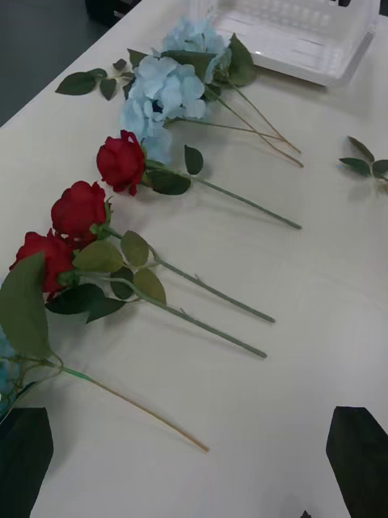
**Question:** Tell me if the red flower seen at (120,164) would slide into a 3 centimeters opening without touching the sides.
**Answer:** No.

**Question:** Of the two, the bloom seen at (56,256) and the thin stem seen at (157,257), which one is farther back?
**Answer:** The thin stem.

